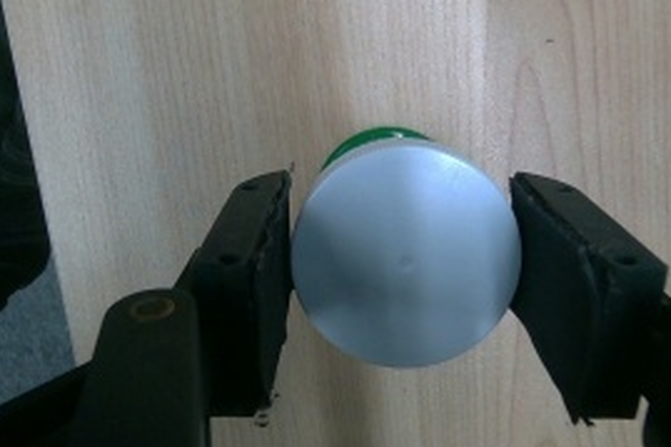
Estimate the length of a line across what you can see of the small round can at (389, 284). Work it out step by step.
Real size ≈ 3.6 cm
Opposite edges: (351, 353), (460, 156)
Size in pixels = sqrt((460 - 351)^2 + (353 - 156)^2) = 225 px
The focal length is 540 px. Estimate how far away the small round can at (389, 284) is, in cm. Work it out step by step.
Distance from the camera = focal length * real size / size in pixels = 540 * 3.6 / 225 = 8.6 cm
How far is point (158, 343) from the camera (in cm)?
6.2
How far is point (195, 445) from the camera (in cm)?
4.8
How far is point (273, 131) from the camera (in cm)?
14.4
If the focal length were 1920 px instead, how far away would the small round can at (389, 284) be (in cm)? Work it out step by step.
Distance from the camera = focal length * real size / size in pixels = 1920 * 3.6 / 225 = 30.7 cm
